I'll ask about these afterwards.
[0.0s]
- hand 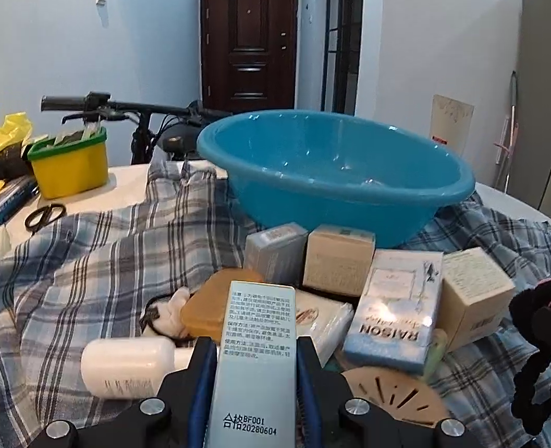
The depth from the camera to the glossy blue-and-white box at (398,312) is nineteen centimetres.
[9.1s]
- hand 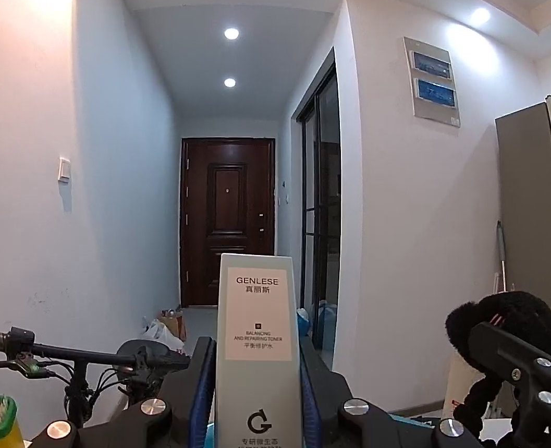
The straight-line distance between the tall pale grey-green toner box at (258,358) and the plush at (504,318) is eleven centimetres.
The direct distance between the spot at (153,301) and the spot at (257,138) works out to two hundred forty-five centimetres.
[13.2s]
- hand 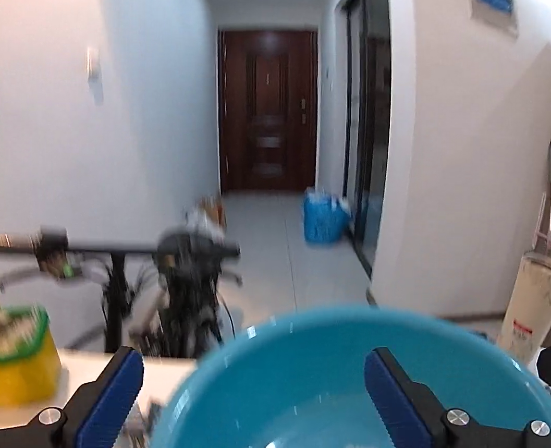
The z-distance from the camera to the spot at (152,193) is one hundred sixty-three centimetres.
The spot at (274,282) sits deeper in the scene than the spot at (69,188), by one hundred eighteen centimetres.
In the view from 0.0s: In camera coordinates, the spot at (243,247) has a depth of thirty-three centimetres.
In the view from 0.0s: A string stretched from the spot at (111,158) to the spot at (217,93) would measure two hundred ninety-five centimetres.
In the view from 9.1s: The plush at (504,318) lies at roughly twelve centimetres from the camera.
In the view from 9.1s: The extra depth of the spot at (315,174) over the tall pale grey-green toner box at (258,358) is two hundred fifty-six centimetres.
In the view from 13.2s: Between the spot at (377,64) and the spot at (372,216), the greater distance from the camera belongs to the spot at (372,216).
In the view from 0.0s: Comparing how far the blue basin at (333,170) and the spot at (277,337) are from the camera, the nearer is the spot at (277,337).
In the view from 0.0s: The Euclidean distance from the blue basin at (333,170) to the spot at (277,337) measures forty-three centimetres.
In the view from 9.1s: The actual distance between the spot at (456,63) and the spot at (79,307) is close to two hundred thirty-six centimetres.
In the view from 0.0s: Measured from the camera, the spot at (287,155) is fifty-one centimetres away.
